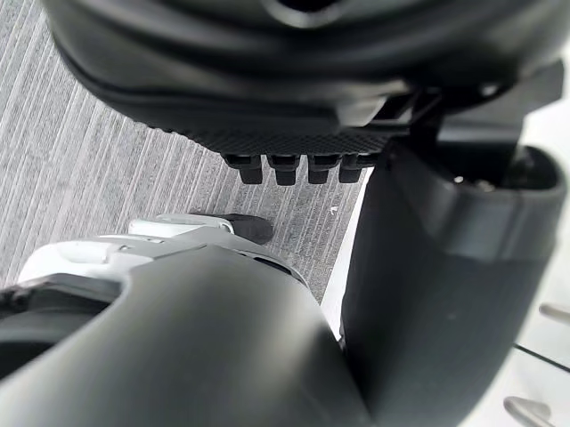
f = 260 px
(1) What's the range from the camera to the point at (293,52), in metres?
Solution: About 0.043 metres from the camera.
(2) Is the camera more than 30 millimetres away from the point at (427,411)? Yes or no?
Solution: yes
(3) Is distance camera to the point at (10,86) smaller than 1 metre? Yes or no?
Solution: yes
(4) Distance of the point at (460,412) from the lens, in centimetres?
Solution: Looks like 6.1 centimetres.
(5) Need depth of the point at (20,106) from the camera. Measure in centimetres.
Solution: Around 53.2 centimetres.
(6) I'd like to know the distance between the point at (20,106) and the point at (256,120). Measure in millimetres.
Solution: approx 773 millimetres
